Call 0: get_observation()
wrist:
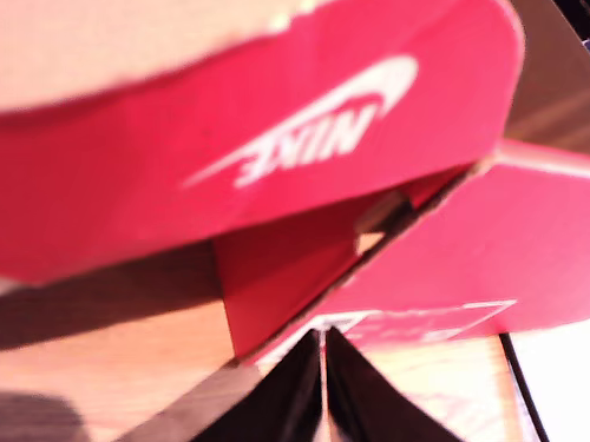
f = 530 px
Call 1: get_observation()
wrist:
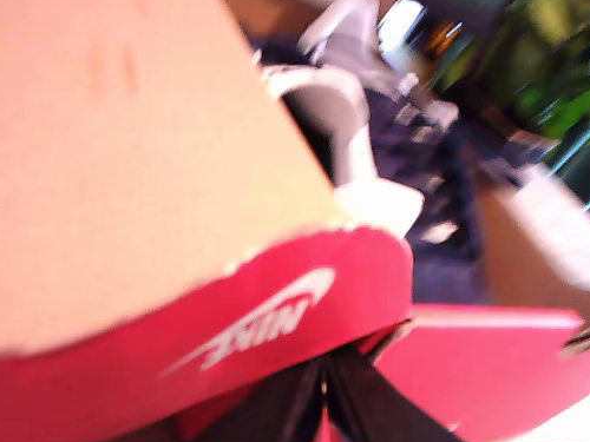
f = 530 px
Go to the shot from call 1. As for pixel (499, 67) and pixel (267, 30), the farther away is pixel (499, 67).
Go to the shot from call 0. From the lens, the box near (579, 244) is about 156mm away.
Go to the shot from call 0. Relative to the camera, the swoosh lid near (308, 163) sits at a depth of 75mm.
